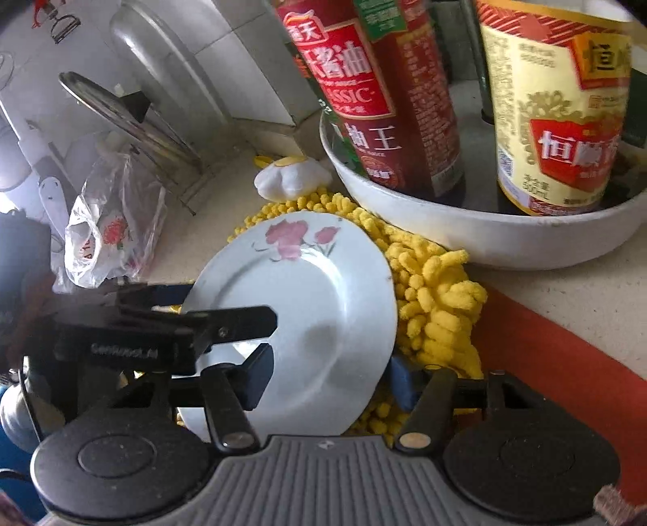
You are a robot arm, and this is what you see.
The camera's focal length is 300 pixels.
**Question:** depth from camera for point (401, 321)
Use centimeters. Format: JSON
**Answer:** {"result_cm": 15.0}

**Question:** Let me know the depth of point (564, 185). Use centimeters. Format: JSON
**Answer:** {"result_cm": 9.3}

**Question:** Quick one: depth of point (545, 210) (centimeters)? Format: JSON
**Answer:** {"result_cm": 11.1}

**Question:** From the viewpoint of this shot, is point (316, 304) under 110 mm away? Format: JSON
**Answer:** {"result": false}

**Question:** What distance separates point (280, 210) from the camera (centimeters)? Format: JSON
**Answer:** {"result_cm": 24.9}

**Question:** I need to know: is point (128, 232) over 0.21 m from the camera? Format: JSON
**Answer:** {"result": true}

